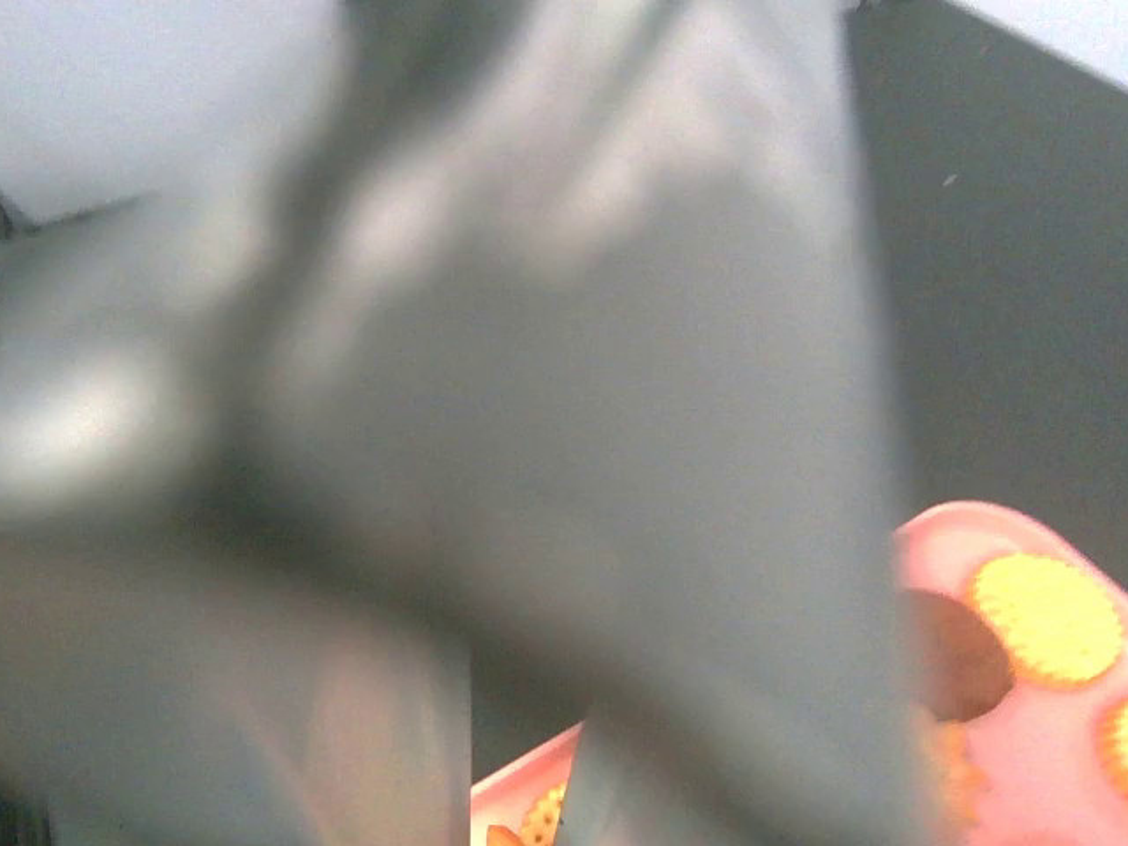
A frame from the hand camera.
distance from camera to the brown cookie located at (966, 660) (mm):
246
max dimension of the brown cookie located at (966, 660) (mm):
40
